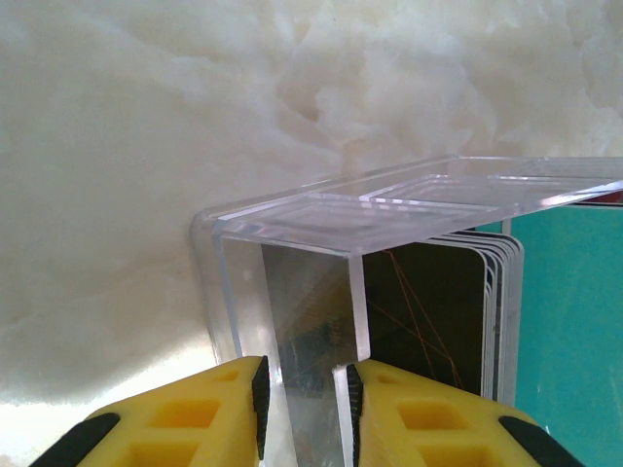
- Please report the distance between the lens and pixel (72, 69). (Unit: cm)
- 7.8 centimetres
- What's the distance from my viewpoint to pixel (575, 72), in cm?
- 16.3 centimetres
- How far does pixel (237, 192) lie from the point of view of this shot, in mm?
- 101 millimetres
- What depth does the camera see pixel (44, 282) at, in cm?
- 8.4 centimetres
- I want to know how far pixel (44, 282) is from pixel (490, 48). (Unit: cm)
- 15.5 centimetres
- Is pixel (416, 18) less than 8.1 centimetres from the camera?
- nope
